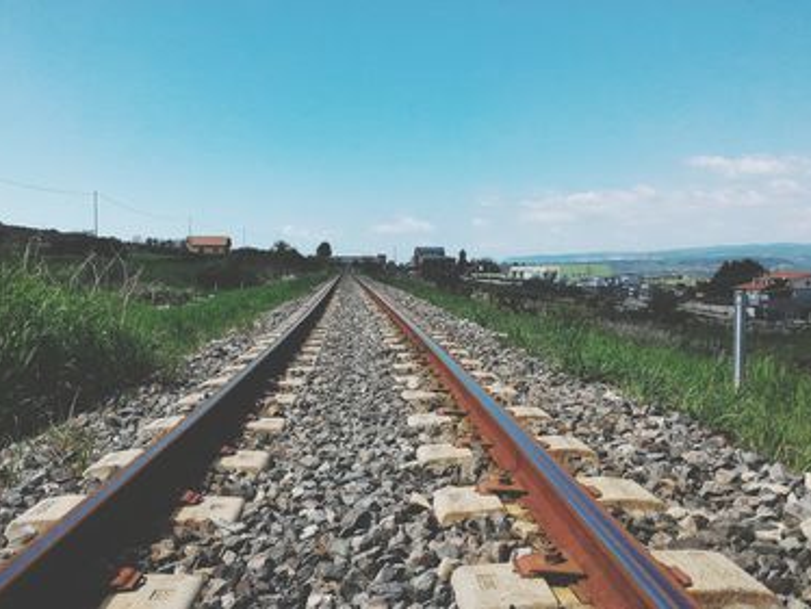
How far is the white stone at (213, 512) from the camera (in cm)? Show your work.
Opposite edges: (179, 509), (241, 512)
Actual span ~ 26.3 cm
Apparent span = sqrt((241 - 179)**2 + (512 - 509)**2) = 62 px
Focal length ~ 770 px
Distance from the camera = focal length * actual span / apparent span = 770 * 26.3 / 62 = 326.6 cm
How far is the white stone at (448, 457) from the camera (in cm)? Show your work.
Opposite edges: (415, 457), (473, 455)
Actual span ~ 29.7 cm
Apparent span = sqrt((473 - 415)**2 + (457 - 455)**2) = 58 px
Distance from the camera = focal length * actual span / apparent span = 770 * 29.7 / 58 = 394.3 cm
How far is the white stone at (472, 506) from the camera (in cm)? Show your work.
Opposite edges: (433, 514), (499, 498)
Actual span ~ 28.2 cm
Apparent span = sqrt((499 - 433)**2 + (514 - 498)**2) = 68 px
Distance from the camera = focal length * actual span / apparent span = 770 * 28.2 / 68 = 319.3 cm
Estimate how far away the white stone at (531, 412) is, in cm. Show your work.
Opposite edges: (507, 408), (550, 417)
Actual span ~ 29.5 cm
Apparent span = sqrt((550 - 507)**2 + (417 - 408)**2) = 44 px
Distance from the camera = focal length * actual span / apparent span = 770 * 29.5 / 44 = 516.2 cm
